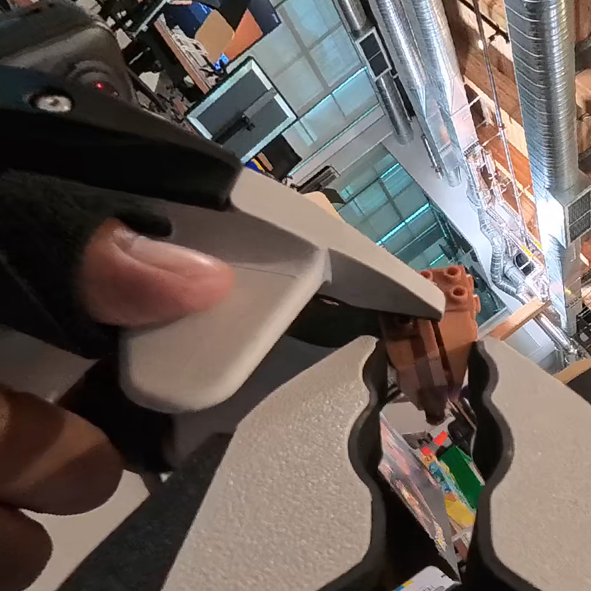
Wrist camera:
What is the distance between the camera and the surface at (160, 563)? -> 73 mm
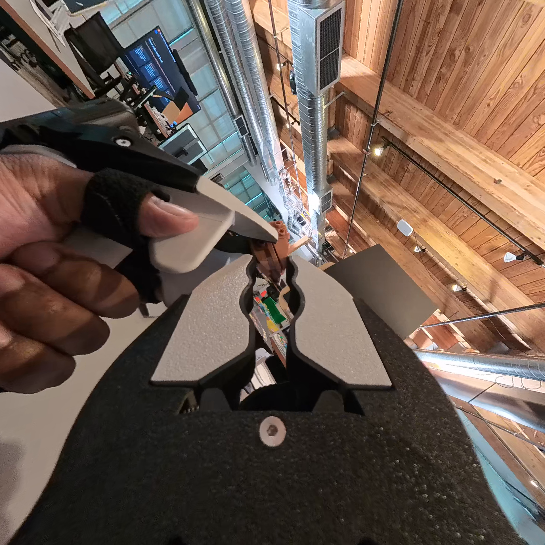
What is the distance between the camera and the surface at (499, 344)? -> 3759 mm
